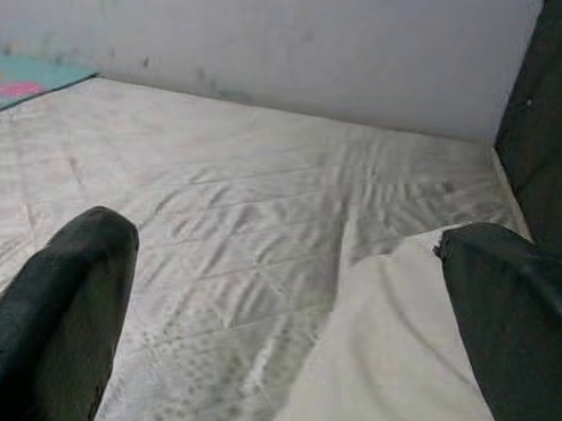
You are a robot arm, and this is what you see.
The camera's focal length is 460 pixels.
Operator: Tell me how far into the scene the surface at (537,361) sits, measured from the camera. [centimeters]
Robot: 7.3 centimeters
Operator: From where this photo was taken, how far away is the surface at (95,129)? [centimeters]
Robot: 108.0 centimeters
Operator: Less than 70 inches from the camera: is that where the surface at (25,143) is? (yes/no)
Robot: yes
